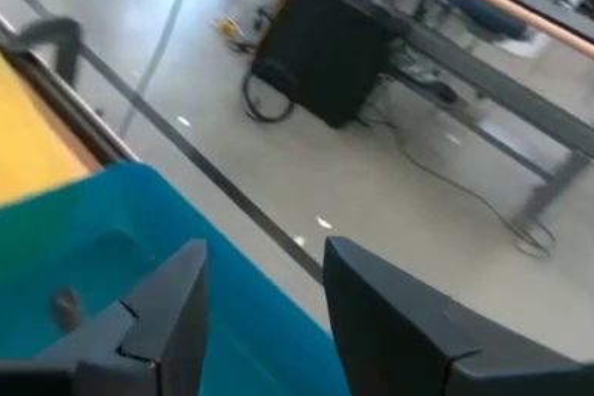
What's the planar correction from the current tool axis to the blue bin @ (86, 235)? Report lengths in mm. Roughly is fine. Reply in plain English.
Shift 120 millimetres left and 129 millimetres down.
